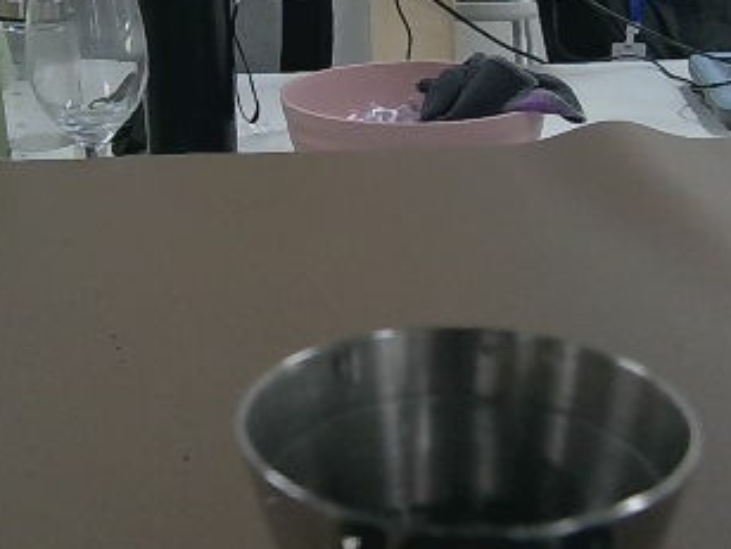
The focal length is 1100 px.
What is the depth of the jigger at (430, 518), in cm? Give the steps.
True span ≈ 7.0 cm
Opposite edges: (267, 518), (668, 518)
Apparent span = 668 - 267 = 401 px
Distance = focal length × true span / apparent span = 1100 × 7.0 / 401 = 19.2 cm
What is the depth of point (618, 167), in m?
0.59
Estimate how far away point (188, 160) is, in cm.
62.1
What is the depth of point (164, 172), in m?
0.60
